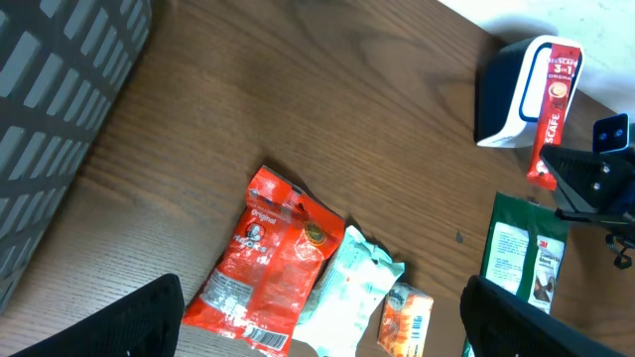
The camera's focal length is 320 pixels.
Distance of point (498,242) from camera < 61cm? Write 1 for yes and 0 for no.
1
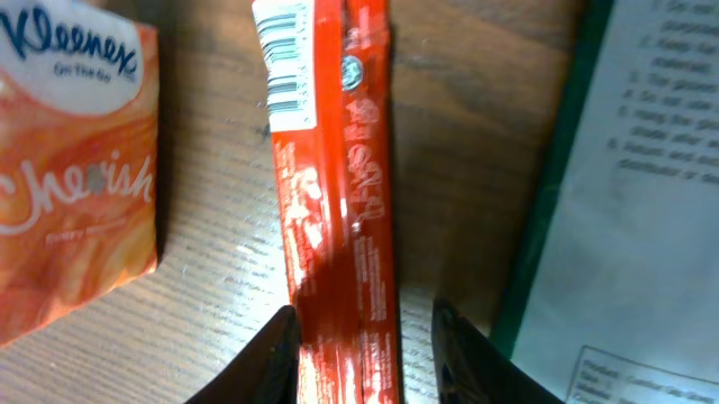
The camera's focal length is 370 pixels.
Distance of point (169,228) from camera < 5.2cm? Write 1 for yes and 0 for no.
0
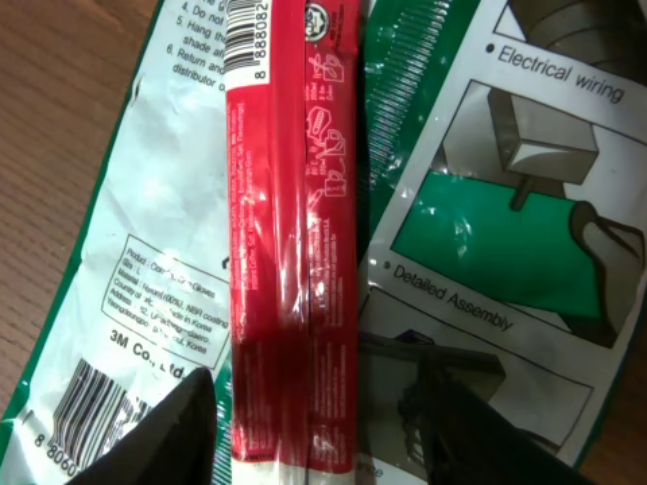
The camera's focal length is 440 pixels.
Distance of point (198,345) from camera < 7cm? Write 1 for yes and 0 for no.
0
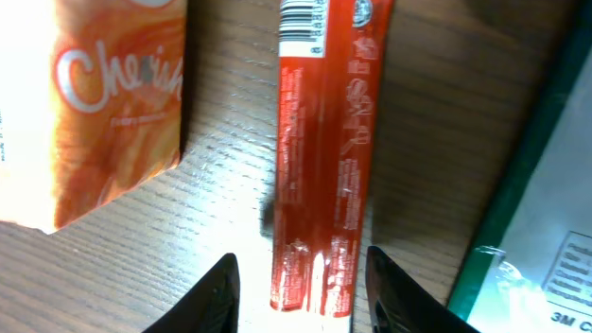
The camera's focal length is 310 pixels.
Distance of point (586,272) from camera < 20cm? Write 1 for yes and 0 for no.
1
